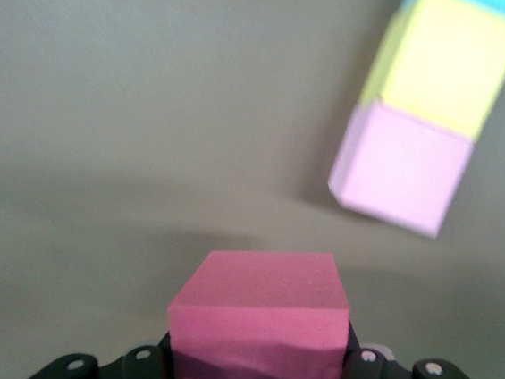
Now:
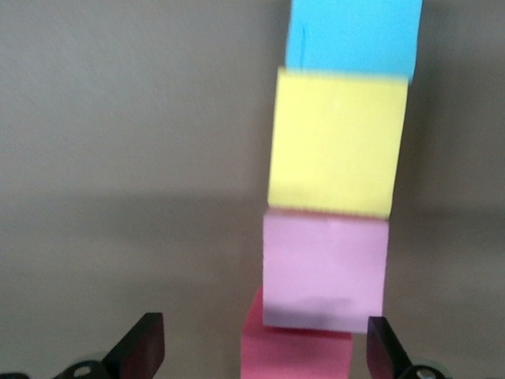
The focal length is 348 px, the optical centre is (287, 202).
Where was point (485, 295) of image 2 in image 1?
out of view
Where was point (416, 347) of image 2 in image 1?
[439, 265]
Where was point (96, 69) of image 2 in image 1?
out of view
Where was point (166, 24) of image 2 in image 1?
out of view
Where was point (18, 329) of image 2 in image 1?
[58, 174]
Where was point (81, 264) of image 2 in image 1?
[148, 120]
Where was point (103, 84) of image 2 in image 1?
out of view
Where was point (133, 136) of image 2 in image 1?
[241, 5]
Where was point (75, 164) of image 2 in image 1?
[173, 17]
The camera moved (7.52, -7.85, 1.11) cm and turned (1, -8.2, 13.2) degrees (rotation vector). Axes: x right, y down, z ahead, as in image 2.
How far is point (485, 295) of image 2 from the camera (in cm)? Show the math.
Match in image 1: out of view, so can't triangulate
Depth by eye ≈ 22.7 cm
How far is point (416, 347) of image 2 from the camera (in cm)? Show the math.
Match in image 1: (439, 265)
Lens distortion: small
With the camera's turn undone = (439, 265) rotated by (-1, 8.2, -13.2) degrees = (515, 231)
Shift in y = 231 − 347 = -116 px
Pixels from centre = 231 − 202 = 29 px
Depth = (focal length × move down − pixels from centre × move ahead) / shift = (348 × (-7.85) − 29 × 1.11) / (-116) = (-2731.8 − 32.19) / (-116) = -2763.99 / (-116) = 23.8 cm
